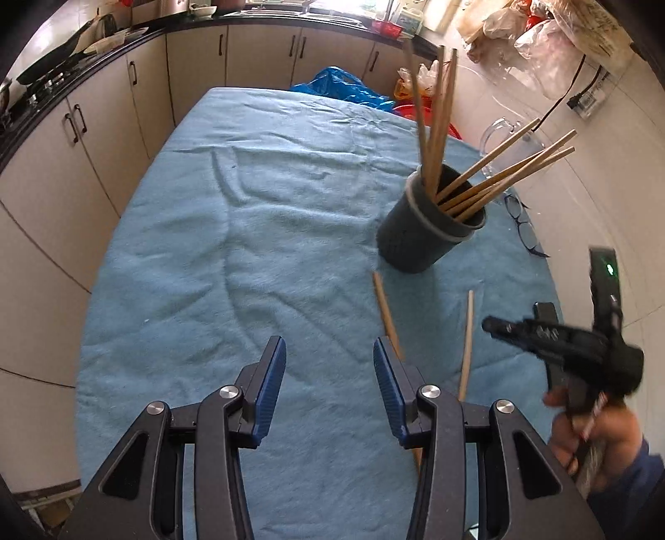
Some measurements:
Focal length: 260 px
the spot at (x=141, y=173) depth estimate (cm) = 99.0
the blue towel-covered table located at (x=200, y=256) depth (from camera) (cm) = 22.3
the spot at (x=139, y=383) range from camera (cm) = 15.7
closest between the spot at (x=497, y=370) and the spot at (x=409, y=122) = spot at (x=497, y=370)
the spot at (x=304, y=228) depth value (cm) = 26.6
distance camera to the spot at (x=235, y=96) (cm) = 36.3
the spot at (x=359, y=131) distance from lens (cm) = 38.2
